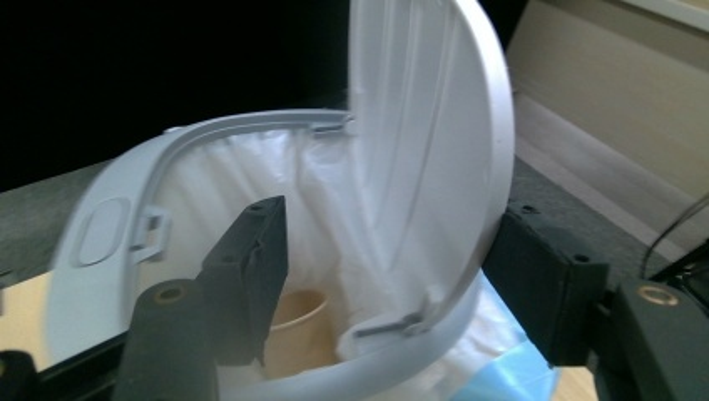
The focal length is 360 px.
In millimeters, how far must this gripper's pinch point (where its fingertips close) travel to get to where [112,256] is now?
136

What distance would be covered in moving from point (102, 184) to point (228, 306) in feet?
0.59

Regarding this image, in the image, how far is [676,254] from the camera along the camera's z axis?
4.355ft

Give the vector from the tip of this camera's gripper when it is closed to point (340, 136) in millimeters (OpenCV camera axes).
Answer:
(-19, -54, 156)

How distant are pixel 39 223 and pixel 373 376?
66.62 inches

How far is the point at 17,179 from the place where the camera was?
1.25 metres

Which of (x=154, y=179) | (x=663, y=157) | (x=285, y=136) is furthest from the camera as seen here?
(x=663, y=157)

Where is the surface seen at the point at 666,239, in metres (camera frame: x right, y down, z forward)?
(1.171, 0.149, 1.351)

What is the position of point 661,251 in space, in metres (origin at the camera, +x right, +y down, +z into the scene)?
(1.157, 0.194, 1.358)

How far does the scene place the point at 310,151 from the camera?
0.27 metres

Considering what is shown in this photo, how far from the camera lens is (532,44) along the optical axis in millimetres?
1506

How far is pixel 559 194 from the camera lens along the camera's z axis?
1540mm

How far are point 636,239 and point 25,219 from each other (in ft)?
7.63

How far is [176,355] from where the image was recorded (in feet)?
0.17

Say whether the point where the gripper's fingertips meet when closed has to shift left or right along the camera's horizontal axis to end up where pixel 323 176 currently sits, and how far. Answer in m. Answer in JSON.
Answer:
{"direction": "left", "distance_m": 0.031}

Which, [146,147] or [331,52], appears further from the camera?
[331,52]

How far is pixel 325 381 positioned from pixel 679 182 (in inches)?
63.40

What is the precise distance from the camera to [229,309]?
0.07 metres

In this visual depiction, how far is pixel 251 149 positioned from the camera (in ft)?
0.85

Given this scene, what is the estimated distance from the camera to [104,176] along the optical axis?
0.21 meters

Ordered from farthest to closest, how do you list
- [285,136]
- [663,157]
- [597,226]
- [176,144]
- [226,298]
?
[597,226], [663,157], [285,136], [176,144], [226,298]

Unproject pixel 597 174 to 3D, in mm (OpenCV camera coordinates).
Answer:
(1001, -105, 1482)

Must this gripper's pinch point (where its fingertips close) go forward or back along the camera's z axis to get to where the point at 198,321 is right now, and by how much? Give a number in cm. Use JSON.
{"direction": "back", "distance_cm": 5.5}

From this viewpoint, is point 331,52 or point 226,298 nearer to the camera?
point 226,298

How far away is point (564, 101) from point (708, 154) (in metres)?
0.50

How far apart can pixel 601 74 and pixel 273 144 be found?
4.959 feet

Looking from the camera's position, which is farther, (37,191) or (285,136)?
(37,191)
